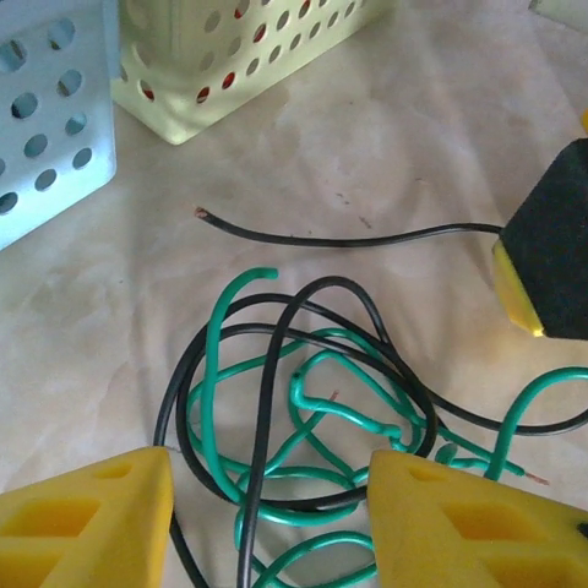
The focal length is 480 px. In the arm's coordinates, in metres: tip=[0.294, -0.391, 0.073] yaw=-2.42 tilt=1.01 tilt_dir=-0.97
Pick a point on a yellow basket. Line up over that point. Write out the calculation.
Yellow basket: at (199, 58)
Spot straight below the gripper: (242, 503)
Offset right in the picture ≈ -0.024 m
Offset up in the picture ≈ 0.139 m
Picture right, in the arm's axes = (cos(yaw), sin(yaw)) = (cos(-2.42), sin(-2.42)) = (-0.751, -0.661)
Picture up, in the arm's axes = (-sin(yaw), cos(yaw)) = (0.661, -0.751)
Move = offset right × picture right + offset up × picture up = -0.024 × (-0.751, -0.661) + 0.139 × (0.661, -0.751) = (0.110, -0.089) m
Goal = tip + move = (0.294, -0.391) + (0.110, -0.089) = (0.404, -0.480) m
Length of the move = √(0.110² + (-0.089)²) = 0.141 m
Already lined up (within 0.02 m)? 0.141 ≥ 0.02, so no
